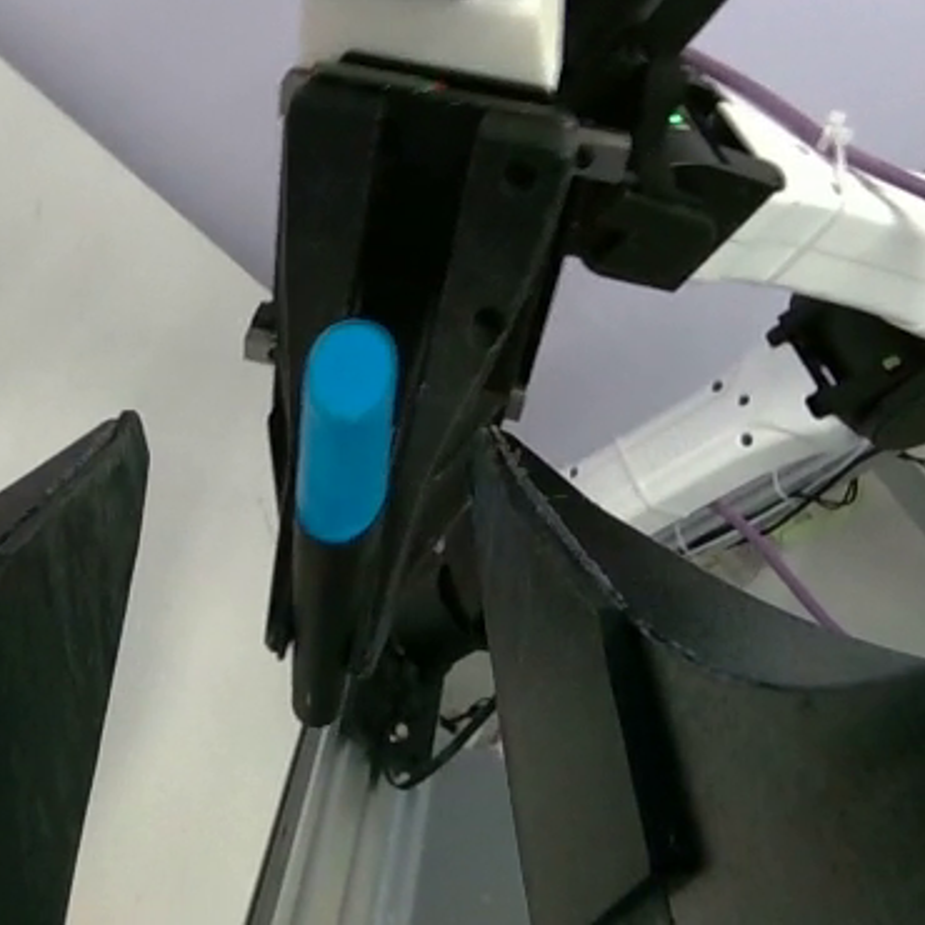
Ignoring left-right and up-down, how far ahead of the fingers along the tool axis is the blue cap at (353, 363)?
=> 2.1 cm.
